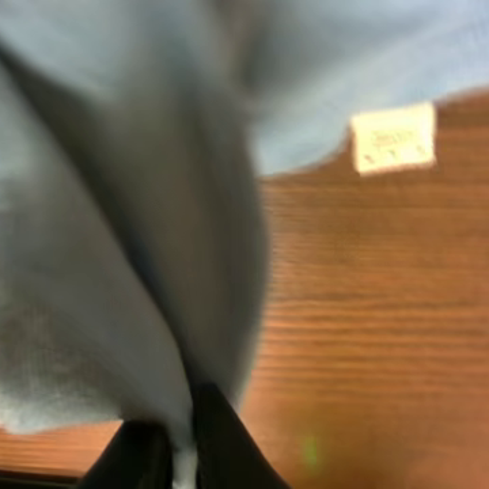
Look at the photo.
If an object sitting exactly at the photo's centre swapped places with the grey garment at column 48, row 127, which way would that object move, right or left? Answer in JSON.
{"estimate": "left"}
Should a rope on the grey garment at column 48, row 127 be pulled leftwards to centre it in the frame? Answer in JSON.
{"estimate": "no"}
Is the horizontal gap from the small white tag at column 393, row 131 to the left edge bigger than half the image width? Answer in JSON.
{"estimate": "yes"}
